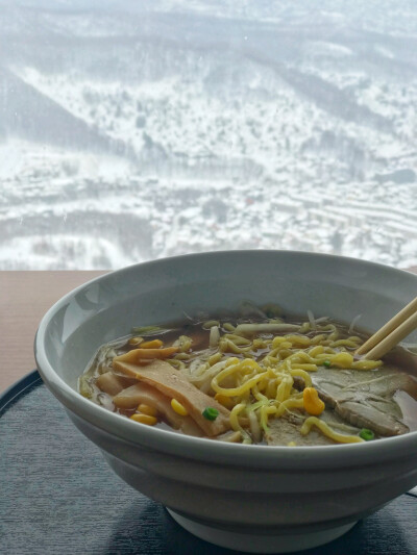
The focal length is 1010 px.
At its longest, the bowl foot base measures roughly 3.2 inches.
From where the picture was taken, the bowl foot base is about 19.1 inches away.
